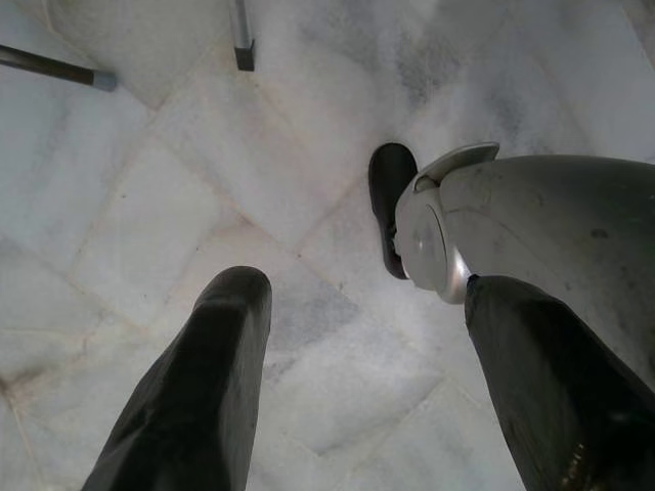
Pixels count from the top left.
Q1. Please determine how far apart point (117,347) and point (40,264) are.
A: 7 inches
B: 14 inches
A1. A

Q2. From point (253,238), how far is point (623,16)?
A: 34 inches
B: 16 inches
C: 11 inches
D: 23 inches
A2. D

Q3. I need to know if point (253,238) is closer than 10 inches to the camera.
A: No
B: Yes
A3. A

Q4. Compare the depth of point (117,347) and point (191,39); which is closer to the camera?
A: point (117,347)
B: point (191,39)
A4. B

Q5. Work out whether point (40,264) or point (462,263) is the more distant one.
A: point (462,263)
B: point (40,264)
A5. B

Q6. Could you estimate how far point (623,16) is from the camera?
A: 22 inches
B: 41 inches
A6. A

